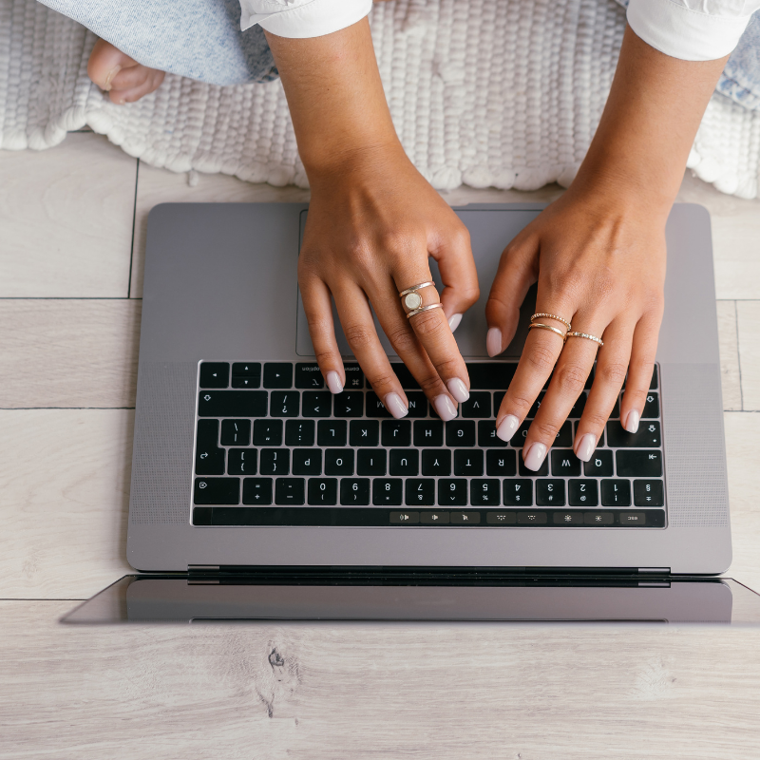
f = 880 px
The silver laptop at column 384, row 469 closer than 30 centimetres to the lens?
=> no
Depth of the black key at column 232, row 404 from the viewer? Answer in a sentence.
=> The black key at column 232, row 404 lies at roughly 52.8 centimetres from the camera.
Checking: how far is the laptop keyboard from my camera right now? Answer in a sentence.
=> In camera coordinates, the laptop keyboard has a depth of 51.8 centimetres.
